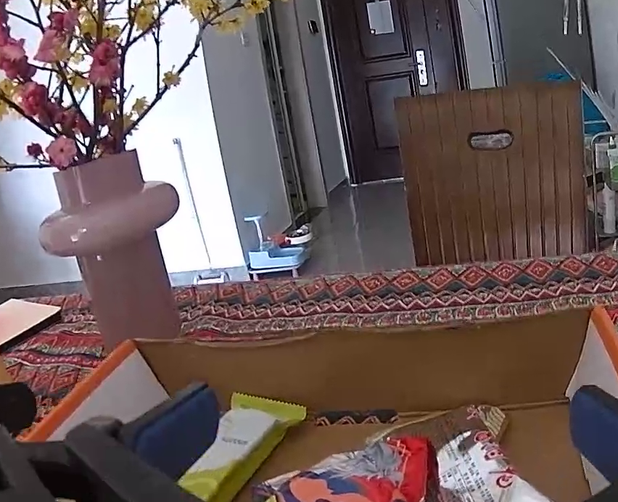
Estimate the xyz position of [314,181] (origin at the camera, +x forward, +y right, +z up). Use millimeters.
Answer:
(4004, 36, 513)

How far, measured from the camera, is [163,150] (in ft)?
9.437

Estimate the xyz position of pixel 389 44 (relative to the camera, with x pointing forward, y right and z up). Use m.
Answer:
(4.455, 0.664, 1.811)

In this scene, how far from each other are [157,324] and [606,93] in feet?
8.301

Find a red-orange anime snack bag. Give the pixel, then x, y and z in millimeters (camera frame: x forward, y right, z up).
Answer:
(352, 500), at (221, 16, -111)

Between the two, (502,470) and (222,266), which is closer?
(502,470)

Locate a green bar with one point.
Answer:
(239, 446)

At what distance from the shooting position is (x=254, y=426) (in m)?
0.334

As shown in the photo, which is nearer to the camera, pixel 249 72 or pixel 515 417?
pixel 515 417

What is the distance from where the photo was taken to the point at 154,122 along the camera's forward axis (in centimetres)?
283.6

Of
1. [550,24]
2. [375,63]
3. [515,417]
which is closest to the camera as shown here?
[515,417]

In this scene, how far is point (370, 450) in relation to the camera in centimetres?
24.8

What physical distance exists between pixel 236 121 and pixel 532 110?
7.280 feet

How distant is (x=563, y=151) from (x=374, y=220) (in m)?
2.659

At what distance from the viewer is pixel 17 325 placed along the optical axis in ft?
2.221

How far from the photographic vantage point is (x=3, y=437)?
7.8 cm

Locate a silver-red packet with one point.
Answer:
(489, 486)

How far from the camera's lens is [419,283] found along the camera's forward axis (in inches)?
22.20

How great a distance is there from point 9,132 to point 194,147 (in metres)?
1.473

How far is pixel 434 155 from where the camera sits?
1091mm
